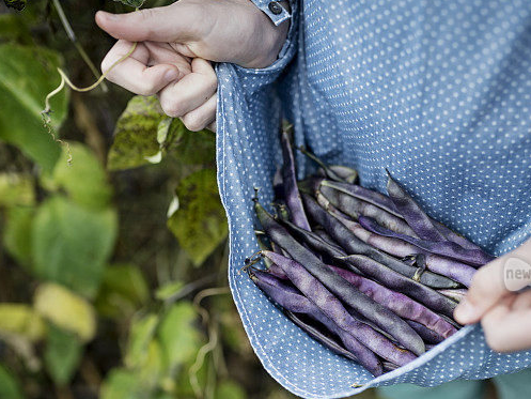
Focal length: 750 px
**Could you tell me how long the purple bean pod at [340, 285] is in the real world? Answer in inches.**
5.4 inches

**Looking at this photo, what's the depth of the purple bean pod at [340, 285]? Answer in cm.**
47.0 centimetres

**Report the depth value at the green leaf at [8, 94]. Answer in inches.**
21.3 inches

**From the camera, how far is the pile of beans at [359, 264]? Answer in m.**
0.474 metres

